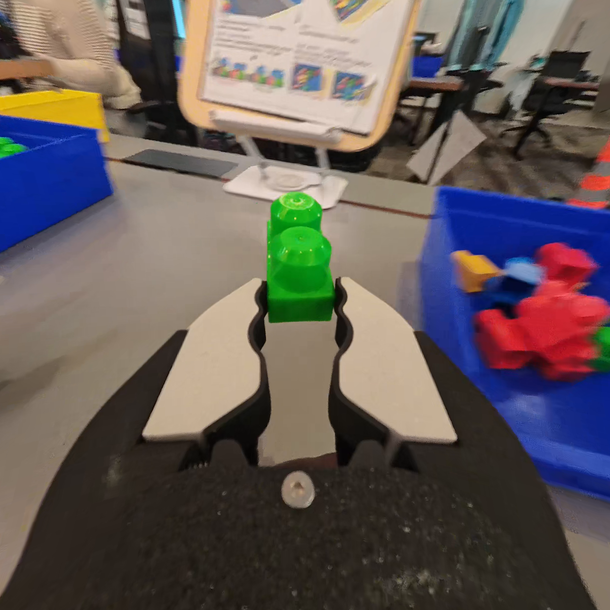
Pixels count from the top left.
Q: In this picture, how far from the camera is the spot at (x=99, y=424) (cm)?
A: approx. 6.4 centimetres
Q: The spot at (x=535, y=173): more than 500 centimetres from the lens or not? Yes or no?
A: no
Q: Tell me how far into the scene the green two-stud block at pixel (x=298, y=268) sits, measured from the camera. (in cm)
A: approx. 11.3 centimetres
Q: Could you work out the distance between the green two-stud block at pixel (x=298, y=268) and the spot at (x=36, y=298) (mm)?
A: approx. 356 millimetres
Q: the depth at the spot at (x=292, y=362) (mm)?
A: approx. 267 millimetres
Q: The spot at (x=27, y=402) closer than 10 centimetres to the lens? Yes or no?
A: no
